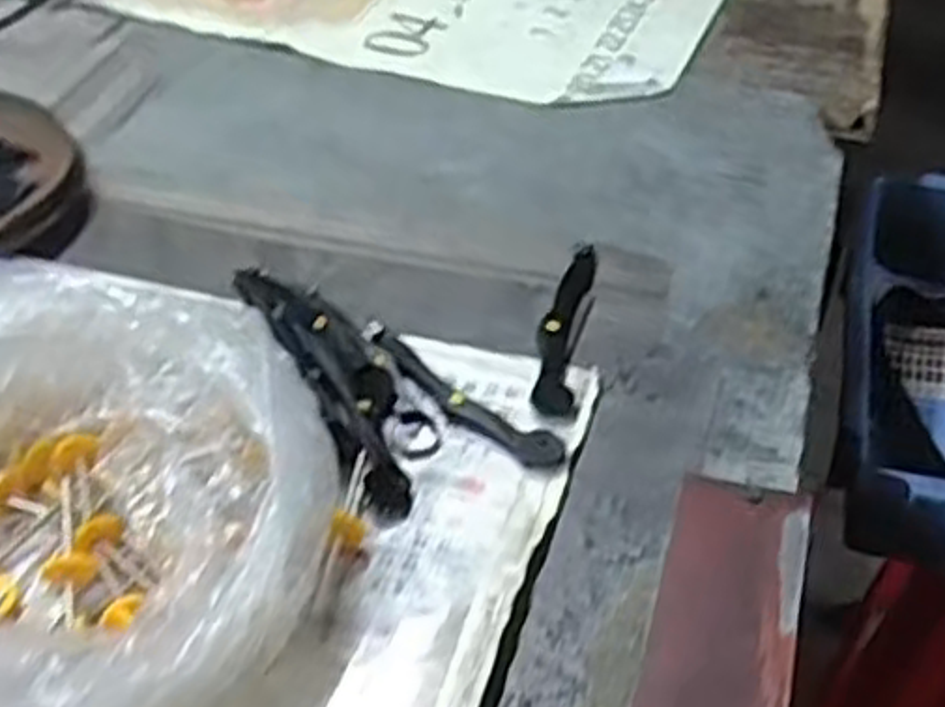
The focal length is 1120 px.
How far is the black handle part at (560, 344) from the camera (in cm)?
48.4
